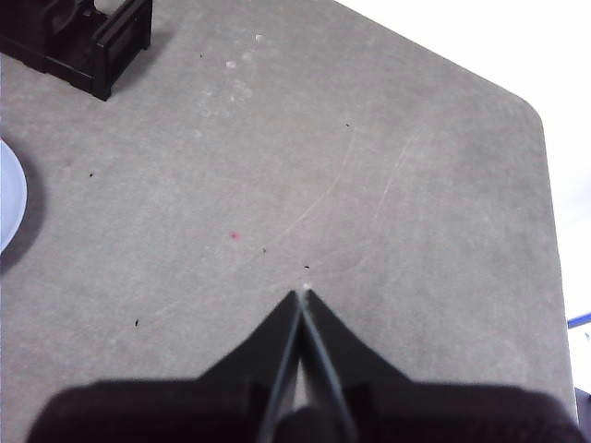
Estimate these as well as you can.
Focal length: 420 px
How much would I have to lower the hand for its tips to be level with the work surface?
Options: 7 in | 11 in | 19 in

11 in

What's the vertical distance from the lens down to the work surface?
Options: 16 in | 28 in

16 in

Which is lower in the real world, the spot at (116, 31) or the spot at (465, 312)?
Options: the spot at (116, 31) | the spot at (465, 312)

the spot at (465, 312)

